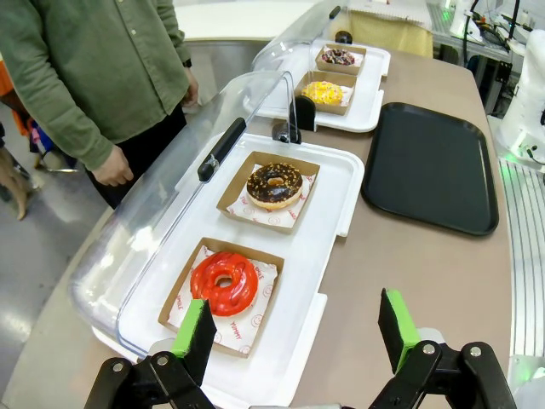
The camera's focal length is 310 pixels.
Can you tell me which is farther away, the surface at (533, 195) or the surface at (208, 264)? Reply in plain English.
The surface at (533, 195), I'd say.
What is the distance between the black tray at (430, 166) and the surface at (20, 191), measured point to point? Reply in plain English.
Close to 250.2 cm.
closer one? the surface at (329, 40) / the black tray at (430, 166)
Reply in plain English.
The black tray at (430, 166), by the look of it.
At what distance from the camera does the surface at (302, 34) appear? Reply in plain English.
Somewhere near 60.0 cm.
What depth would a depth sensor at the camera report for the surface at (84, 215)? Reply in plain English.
I'd say 176.3 cm.
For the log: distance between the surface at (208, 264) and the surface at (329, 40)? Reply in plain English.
About 90.8 cm.
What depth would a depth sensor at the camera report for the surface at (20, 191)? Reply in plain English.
About 175.4 cm from the camera.
